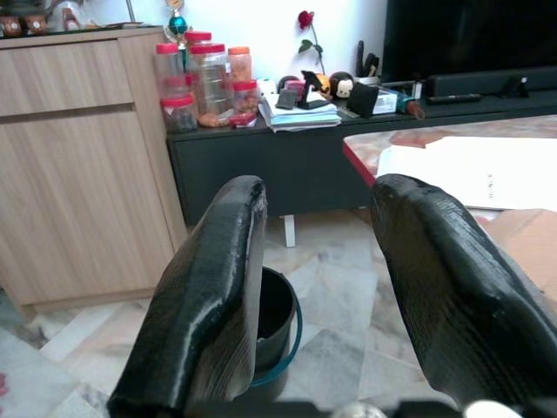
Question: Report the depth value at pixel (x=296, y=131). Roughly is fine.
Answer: approx. 111 cm

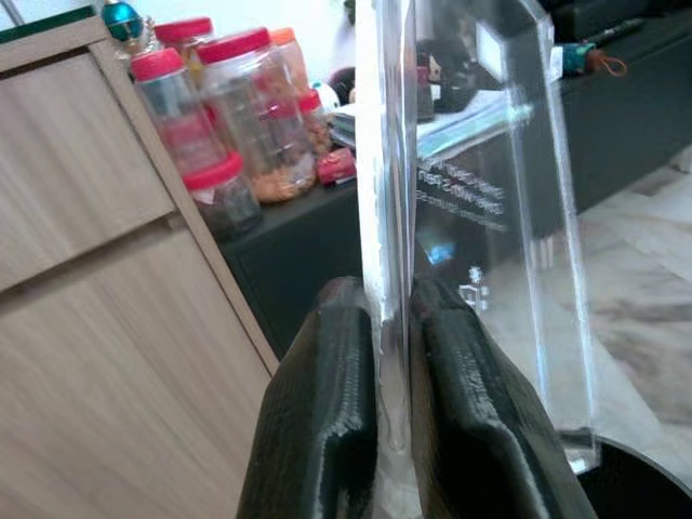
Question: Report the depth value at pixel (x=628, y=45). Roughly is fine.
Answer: approx. 94 cm

